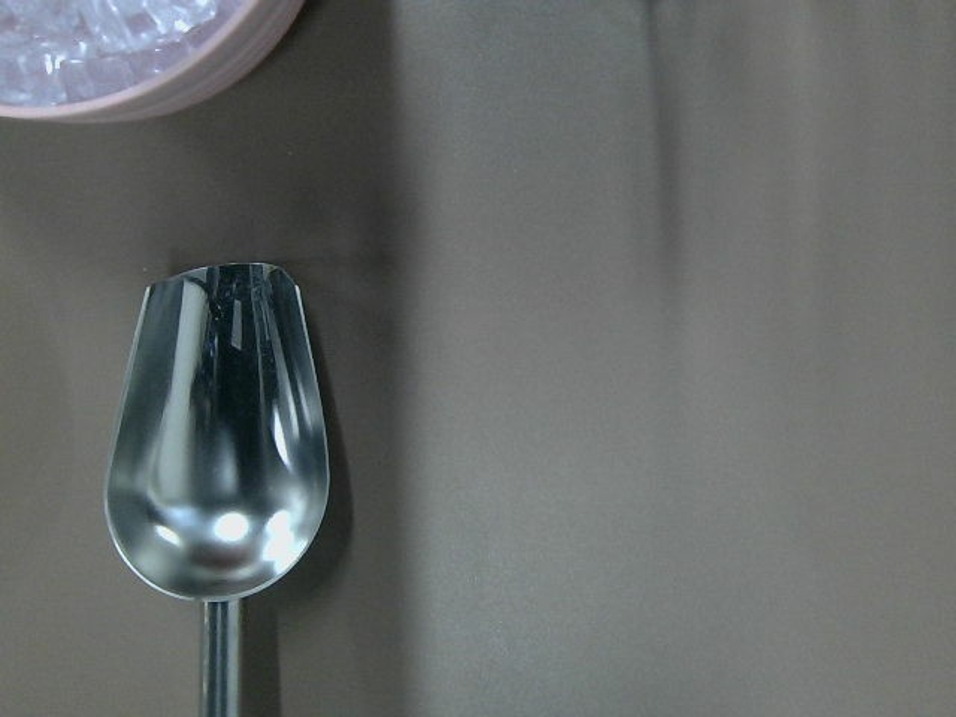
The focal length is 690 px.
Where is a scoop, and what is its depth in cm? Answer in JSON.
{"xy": [217, 478], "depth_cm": 30.6}
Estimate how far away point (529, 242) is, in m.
0.32
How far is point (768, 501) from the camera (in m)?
0.33
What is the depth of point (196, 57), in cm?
23.2
